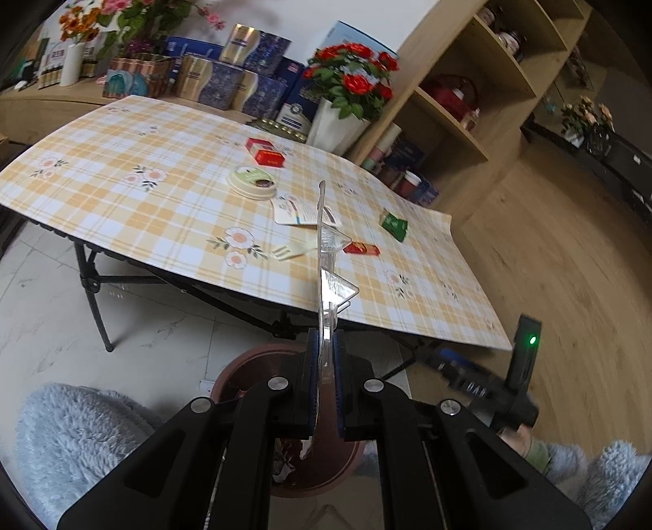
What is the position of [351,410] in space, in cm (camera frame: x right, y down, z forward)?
(0.8, 4.1, 6.5)

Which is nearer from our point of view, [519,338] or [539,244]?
[519,338]

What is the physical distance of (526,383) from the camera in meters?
0.171

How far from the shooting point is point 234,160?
421 mm

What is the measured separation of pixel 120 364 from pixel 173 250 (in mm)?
514

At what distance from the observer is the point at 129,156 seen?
27.7cm

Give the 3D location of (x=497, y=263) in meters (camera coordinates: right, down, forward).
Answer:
(0.616, -0.025, 0.740)

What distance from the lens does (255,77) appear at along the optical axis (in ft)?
2.146

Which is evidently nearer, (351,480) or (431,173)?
(351,480)

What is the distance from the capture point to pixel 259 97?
717mm

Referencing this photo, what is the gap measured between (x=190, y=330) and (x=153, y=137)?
0.531 meters

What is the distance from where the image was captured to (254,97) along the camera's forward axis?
71.5cm

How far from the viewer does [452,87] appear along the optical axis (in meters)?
0.731

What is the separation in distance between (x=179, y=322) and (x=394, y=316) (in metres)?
0.611

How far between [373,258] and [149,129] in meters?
0.516

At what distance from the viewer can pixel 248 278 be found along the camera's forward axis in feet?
0.865

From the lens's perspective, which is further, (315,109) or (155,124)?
(315,109)

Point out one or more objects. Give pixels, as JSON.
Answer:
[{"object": "clear plastic blister pack", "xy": [330, 261]}]
